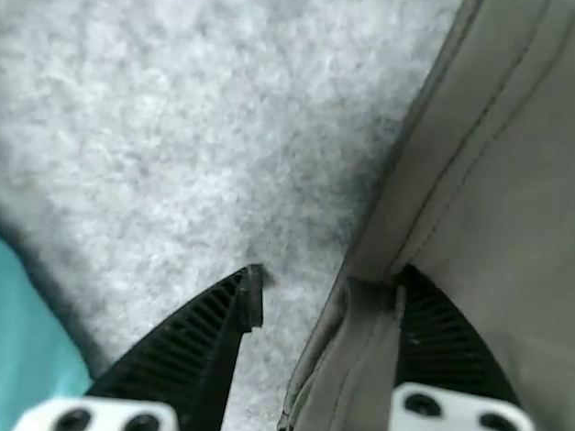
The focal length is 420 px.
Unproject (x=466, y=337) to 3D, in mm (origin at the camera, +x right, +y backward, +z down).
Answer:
(39, -93, 27)

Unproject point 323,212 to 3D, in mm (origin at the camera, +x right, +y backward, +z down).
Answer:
(9, -104, -1)

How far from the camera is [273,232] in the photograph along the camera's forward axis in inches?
4.19

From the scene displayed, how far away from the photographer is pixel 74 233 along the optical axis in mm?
105

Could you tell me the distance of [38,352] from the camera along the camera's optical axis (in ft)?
0.36

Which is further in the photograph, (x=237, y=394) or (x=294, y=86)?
(x=237, y=394)

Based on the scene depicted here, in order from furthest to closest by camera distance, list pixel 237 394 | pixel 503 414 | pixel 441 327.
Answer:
pixel 237 394 > pixel 441 327 > pixel 503 414

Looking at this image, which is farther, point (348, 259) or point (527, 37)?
point (348, 259)

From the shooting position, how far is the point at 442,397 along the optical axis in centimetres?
7.7

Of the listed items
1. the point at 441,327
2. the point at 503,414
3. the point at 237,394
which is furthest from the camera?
the point at 237,394

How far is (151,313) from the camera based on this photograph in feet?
0.40

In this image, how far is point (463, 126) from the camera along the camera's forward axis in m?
0.09

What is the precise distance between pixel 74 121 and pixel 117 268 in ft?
0.14

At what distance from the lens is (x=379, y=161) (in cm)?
9.6

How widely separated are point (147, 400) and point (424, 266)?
0.252 feet

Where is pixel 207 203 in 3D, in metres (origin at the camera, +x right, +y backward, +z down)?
(-0.019, -0.101, -0.003)

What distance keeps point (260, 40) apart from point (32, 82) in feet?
0.15

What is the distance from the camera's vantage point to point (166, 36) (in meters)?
0.08

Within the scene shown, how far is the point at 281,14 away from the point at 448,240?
0.232ft

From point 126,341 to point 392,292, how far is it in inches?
3.21

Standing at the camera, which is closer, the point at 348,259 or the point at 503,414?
the point at 503,414

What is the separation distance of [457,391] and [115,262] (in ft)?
0.28

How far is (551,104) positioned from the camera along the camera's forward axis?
3.53 inches
